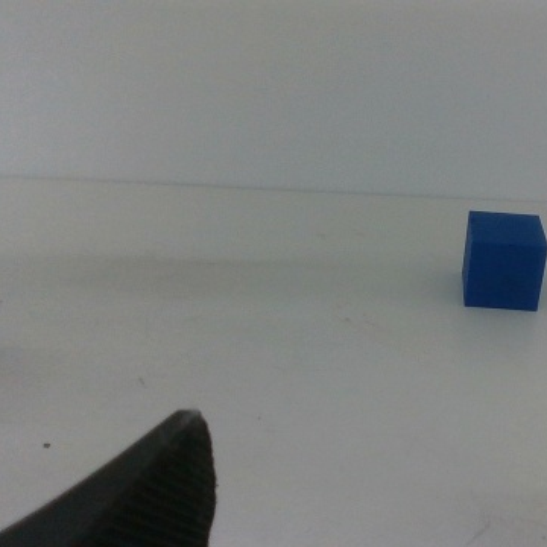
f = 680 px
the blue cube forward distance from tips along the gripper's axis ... 33 centimetres
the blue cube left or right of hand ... right
